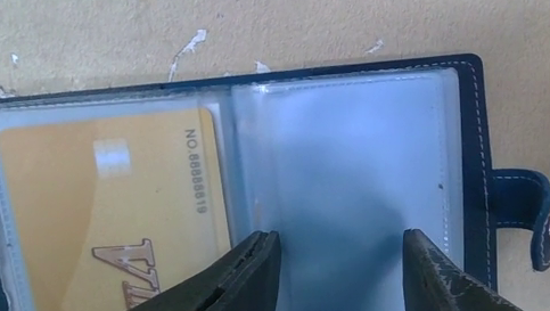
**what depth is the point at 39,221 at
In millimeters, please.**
About 144 millimeters.

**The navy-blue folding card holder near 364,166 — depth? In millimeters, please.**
About 148 millimeters.

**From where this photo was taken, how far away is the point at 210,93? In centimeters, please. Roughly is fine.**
About 15 centimeters.

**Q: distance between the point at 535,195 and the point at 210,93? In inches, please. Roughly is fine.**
About 4 inches.

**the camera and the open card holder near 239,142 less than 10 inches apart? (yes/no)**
Yes.

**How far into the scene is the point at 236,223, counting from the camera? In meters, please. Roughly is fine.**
About 0.15 meters.

